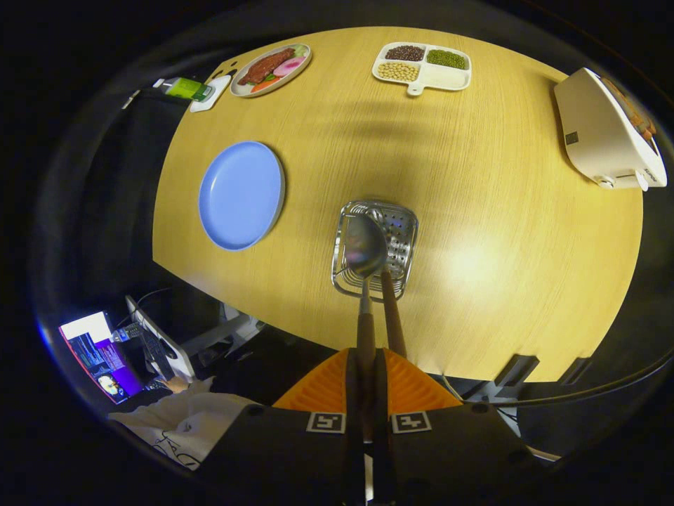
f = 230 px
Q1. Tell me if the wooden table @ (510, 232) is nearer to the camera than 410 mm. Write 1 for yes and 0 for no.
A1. 1

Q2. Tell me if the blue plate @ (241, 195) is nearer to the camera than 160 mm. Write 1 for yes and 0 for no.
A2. 0

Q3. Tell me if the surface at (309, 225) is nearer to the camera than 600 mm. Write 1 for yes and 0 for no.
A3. 1

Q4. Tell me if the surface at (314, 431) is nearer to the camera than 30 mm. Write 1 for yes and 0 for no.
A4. 0

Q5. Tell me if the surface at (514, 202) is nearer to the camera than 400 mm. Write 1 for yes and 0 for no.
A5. 1

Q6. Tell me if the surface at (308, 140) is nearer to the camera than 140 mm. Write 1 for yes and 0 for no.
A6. 0

